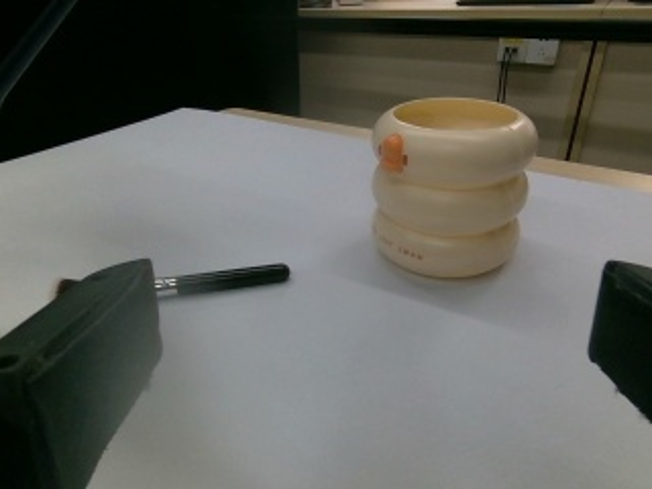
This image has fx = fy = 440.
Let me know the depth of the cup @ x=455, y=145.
Around 244 mm.
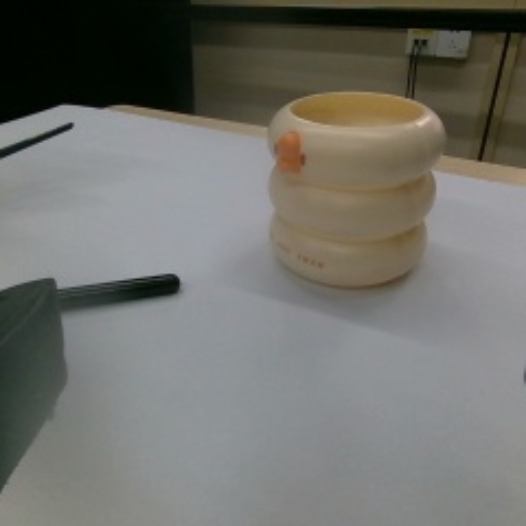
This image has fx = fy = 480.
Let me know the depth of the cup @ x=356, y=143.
Around 243 mm.
